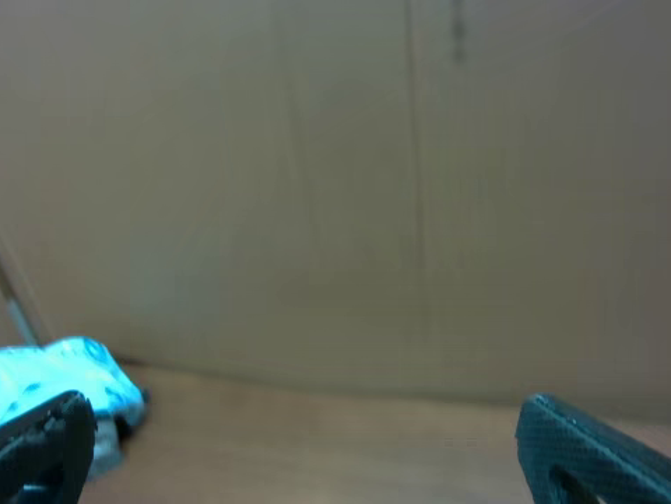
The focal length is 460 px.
Give me the range from the camera to the spot at (137, 459). In centimeters, please. Roughly is fine. Format: JSON
Answer: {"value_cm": 66}
Give me the range from the camera to the spot at (246, 268). In centimeters, please. Roughly is fine. Format: JSON
Answer: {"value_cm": 69}
Give me the range from the camera to the spot at (333, 392). In centimeters, please. Roughly is fine. Format: JSON
Answer: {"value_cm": 75}
Give me the range from the camera to the spot at (94, 325). In centimeters, please. Roughly is fine. Format: JSON
Answer: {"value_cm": 89}
Give me the range from the camera to the spot at (523, 482). In centimeters, please. Roughly is fine. Format: JSON
Answer: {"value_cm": 55}
Give me the range from the camera to the spot at (6, 445). In centimeters, please. Roughly is fine. Format: JSON
Answer: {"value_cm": 7}
How far is the spot at (421, 186) from me, looking through this camera in centimeters? Roughly is fine. Format: JSON
Answer: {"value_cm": 56}
